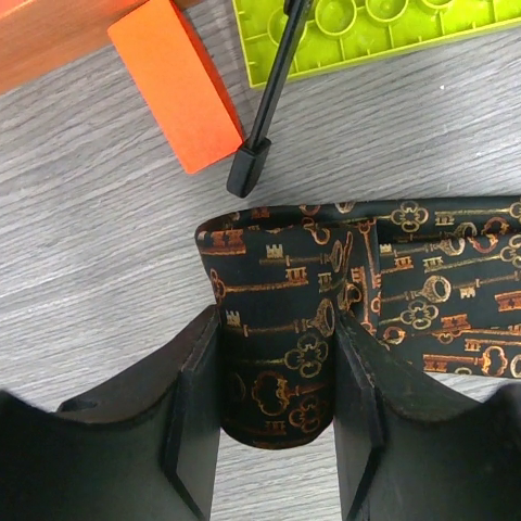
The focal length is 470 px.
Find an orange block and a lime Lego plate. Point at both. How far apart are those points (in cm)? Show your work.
Orange block: at (153, 35), depth ≈ 15.3 cm
Lime Lego plate: at (361, 32), depth ≈ 15.3 cm
Offset across the image ≈ 6.9 cm
Depth offset = 15.3 - 15.3 = 0.0 cm
Distance = √(offset across the image² + depth offset²) = √(6.9² + 0.0²) = 6.9 cm
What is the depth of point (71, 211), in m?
0.194
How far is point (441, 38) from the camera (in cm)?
14.5
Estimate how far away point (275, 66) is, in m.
0.138
